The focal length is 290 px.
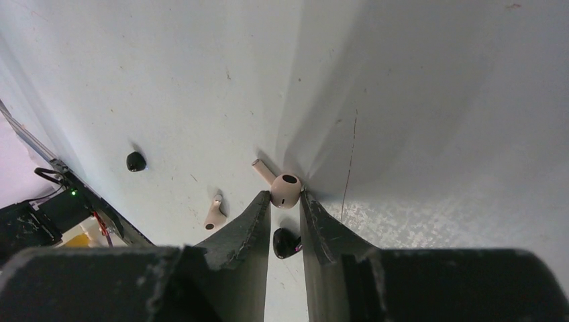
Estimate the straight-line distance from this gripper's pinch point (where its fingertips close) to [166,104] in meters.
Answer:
0.100

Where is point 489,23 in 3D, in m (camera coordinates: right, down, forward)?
(0.050, -0.034, 0.070)

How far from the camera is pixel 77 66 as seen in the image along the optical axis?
0.782 feet

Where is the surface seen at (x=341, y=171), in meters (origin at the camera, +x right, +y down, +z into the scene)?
(0.024, 0.004, 0.126)

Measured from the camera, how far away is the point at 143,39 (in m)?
0.161

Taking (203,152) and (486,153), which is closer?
(486,153)

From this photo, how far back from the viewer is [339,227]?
0.093 m

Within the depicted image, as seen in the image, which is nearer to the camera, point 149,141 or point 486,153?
point 486,153

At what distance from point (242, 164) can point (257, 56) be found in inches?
2.70

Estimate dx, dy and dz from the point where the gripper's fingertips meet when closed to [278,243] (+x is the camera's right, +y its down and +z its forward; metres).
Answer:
(-0.004, 0.032, 0.026)

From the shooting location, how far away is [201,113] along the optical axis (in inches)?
6.54

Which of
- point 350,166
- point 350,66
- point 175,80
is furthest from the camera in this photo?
point 175,80

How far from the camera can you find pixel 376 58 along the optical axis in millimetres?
91

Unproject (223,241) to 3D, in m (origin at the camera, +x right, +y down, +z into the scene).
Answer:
(-0.018, 0.022, 0.081)

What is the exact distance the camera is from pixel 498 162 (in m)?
0.086

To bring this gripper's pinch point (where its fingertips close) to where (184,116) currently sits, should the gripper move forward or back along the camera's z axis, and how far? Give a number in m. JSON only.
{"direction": "forward", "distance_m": 0.030}

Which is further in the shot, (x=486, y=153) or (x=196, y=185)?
(x=196, y=185)

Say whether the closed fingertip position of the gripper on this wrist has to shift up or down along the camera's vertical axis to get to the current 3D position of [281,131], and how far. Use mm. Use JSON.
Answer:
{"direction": "up", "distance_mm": 32}

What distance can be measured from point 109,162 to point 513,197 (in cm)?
36.6

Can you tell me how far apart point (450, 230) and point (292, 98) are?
81 millimetres

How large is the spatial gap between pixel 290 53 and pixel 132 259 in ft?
0.310

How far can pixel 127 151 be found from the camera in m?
0.277

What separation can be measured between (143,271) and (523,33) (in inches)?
3.59

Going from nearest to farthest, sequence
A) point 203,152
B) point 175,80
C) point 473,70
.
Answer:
point 473,70 → point 175,80 → point 203,152

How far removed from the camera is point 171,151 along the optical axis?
0.716ft

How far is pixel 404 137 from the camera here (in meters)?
0.100

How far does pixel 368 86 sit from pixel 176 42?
0.336 ft
